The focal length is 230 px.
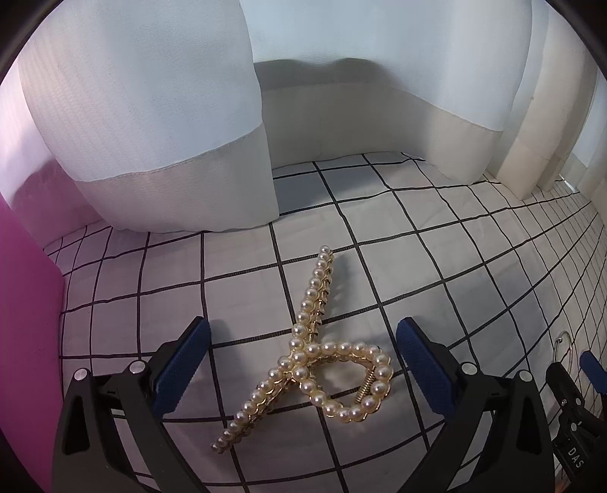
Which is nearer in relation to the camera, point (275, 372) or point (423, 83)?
point (275, 372)

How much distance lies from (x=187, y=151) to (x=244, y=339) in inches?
3.75

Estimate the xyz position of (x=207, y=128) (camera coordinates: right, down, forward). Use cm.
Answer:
(-4.1, -5.3, 8.3)

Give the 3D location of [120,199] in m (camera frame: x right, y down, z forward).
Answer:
(-0.115, -0.034, 0.109)

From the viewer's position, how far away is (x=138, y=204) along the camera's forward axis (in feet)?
0.374

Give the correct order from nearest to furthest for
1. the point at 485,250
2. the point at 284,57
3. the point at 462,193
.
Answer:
the point at 284,57 → the point at 485,250 → the point at 462,193

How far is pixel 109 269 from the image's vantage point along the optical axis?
131mm

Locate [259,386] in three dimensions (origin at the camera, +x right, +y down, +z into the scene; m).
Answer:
(-0.017, 0.050, 0.075)

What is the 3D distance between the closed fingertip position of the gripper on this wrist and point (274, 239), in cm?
5.0

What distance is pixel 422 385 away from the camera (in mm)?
77

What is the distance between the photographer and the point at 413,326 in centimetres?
9.7

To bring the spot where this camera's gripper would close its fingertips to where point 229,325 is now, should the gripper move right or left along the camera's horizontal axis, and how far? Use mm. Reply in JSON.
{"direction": "left", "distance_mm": 40}

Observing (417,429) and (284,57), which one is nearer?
(417,429)

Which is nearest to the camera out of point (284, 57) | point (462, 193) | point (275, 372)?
point (275, 372)

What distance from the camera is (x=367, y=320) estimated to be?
0.118m

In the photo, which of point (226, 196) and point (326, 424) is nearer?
point (326, 424)

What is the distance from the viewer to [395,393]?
9.6cm

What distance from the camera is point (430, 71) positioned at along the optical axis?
0.112 metres

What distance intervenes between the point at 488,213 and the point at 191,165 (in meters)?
0.232

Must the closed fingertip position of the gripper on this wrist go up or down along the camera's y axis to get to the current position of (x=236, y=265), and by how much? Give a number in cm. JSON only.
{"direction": "up", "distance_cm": 2.8}

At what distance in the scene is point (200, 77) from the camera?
0.064 m

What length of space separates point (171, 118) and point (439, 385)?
0.473ft

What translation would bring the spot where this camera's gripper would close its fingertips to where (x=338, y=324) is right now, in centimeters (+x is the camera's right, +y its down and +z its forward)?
(1.8, 0.3, -1.4)

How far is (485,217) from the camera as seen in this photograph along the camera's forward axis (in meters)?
0.160

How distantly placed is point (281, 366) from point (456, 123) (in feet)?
0.658

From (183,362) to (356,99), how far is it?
21.0cm

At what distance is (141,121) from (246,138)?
51 mm
